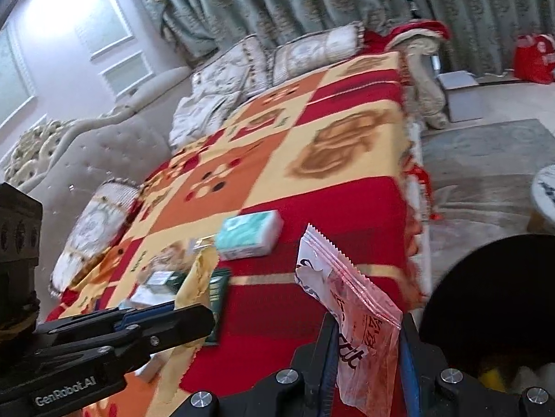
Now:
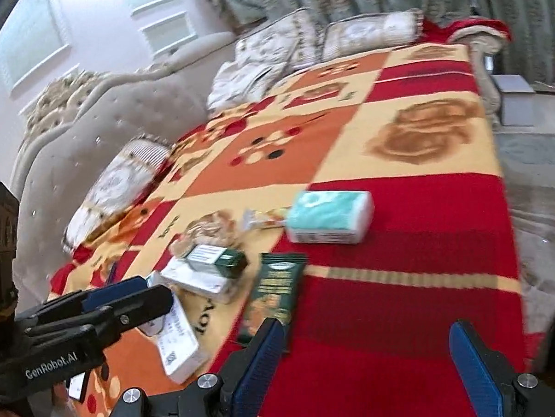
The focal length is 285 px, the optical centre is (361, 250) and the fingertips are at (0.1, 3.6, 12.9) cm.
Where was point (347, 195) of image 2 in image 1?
[258, 216]
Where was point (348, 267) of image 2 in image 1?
[261, 274]
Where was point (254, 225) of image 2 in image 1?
[197, 250]
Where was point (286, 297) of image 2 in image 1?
[215, 303]
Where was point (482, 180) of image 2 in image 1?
[374, 183]
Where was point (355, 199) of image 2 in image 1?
[264, 218]
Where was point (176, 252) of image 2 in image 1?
[140, 280]
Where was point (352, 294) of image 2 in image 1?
[264, 295]
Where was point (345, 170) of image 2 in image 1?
[268, 193]
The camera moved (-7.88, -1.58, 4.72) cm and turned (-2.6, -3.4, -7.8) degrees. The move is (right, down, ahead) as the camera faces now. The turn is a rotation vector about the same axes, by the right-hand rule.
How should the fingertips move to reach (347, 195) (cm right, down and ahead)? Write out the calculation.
Same point in image 1: (258, 216)
Lens distortion: too large to triangulate
Depth ~ 26.8 cm
Right of the camera = (x - centre x) * depth / focal length = (347 - 361) * 26.8 / 285 = -1.3 cm
Down from the camera = (y - centre y) * depth / focal length = (195 - 250) * 26.8 / 285 = -5.2 cm
Offset = (right, down, depth) - fingertips = (-1.3, -5.2, 26.8) - (0.1, 3.6, 12.9) = (-1.4, -8.8, 13.9) cm
Would the fingertips close on that exact spot? no
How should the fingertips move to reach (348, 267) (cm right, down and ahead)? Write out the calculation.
Same point in image 1: (261, 274)
Lens distortion: too large to triangulate
Depth ~ 24.5 cm
Right of the camera = (x - centre x) * depth / focal length = (348 - 361) * 24.5 / 285 = -1.1 cm
Down from the camera = (y - centre y) * depth / focal length = (267 - 250) * 24.5 / 285 = 1.5 cm
Offset = (right, down, depth) - fingertips = (-1.1, 1.5, 24.5) - (0.1, 3.6, 12.9) = (-1.2, -2.1, 11.6) cm
Would the fingertips close on that exact spot? no
